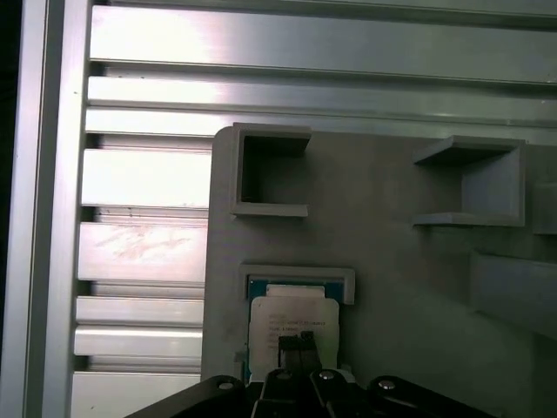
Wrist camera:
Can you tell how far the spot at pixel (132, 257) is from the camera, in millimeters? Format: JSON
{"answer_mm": 187}
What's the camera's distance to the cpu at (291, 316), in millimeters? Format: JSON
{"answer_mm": 166}
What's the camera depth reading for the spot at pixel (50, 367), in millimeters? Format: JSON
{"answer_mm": 184}
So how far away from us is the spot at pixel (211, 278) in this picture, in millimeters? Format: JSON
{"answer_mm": 181}
